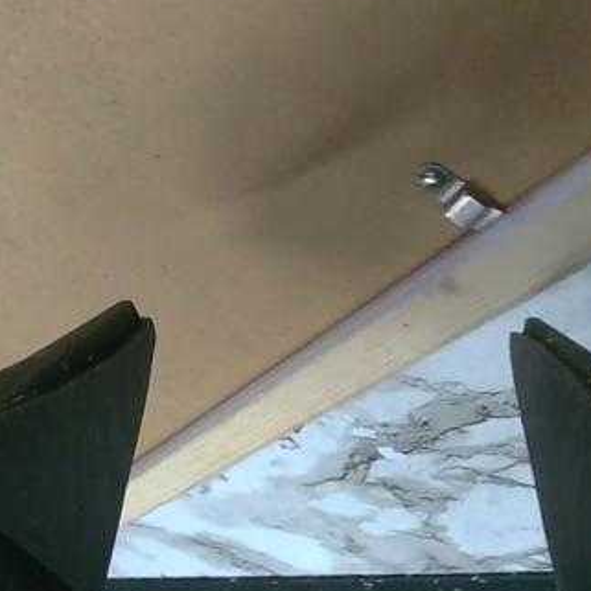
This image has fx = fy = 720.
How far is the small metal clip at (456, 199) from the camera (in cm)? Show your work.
True size ≈ 2.0 cm
Endpoints: (419, 168), (488, 225)
Size in pixels = sqrt((488 - 419)^2 + (225 - 168)^2) = 89 px
Distance = focal length * true size / size in pixels = 720 * 2.0 / 89 = 16.2 cm
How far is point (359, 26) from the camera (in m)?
0.14
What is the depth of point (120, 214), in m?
0.19
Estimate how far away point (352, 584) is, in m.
0.30
